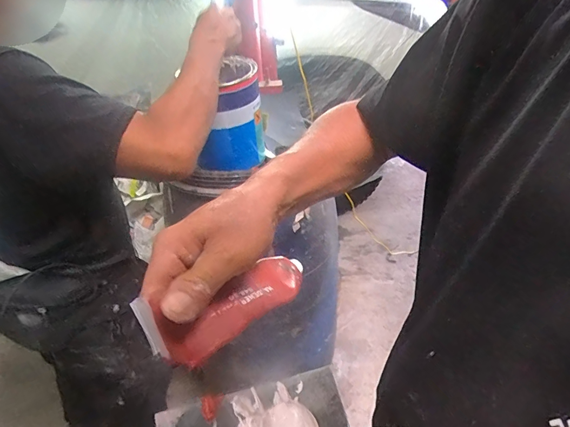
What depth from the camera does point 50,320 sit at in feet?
2.22

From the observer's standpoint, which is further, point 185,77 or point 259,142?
point 259,142

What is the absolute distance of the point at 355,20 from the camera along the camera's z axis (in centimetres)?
201.6

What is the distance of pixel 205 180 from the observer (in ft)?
2.59

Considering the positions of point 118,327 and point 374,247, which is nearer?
point 118,327

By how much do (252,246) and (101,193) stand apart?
18.88 inches

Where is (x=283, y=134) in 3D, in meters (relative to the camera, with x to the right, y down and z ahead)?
(-0.011, -0.457, 2.190)

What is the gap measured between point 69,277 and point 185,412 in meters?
0.55

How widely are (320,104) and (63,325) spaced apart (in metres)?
1.69

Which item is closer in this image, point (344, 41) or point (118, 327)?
point (118, 327)

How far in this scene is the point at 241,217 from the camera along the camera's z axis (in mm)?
269

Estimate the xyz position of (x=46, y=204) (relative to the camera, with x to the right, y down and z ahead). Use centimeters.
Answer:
(-36.7, -1.4, 58.1)

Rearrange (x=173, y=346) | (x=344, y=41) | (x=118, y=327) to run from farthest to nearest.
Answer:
1. (x=344, y=41)
2. (x=118, y=327)
3. (x=173, y=346)

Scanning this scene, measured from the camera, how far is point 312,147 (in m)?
0.37

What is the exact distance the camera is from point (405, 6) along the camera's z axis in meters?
2.07

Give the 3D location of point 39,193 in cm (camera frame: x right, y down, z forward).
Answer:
(-36.3, -2.9, 55.7)

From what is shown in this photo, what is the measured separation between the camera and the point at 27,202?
1.841 feet

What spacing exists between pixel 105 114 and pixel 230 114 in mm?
286

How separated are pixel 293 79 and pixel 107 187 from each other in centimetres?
158.6

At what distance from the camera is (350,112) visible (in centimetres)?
42.8

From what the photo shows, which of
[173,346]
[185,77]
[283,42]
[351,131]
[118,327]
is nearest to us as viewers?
[173,346]

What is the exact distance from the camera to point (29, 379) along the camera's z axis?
1482mm

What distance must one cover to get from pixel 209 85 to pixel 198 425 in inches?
18.18
